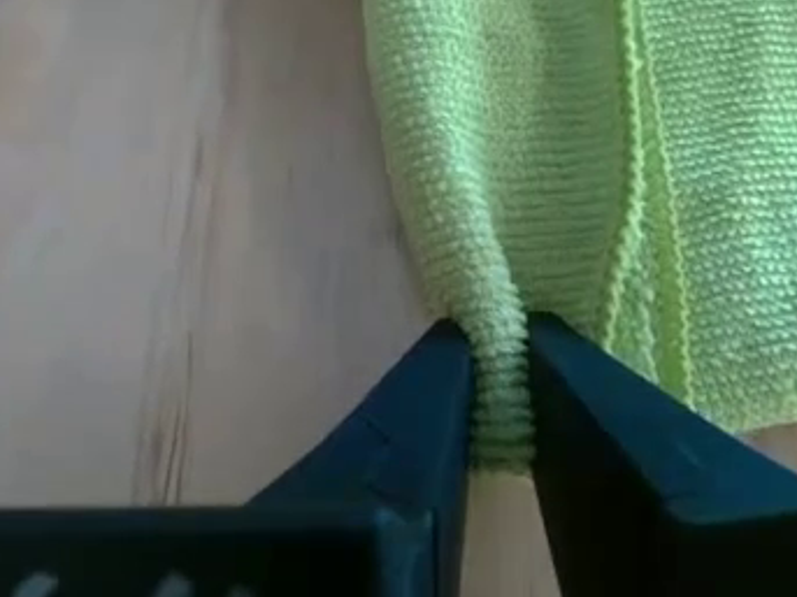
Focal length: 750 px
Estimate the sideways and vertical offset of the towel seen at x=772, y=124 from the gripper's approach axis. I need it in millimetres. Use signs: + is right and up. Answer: [41, 30]
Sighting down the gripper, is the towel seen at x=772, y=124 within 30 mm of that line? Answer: no
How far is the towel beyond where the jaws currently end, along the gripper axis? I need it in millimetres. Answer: 13
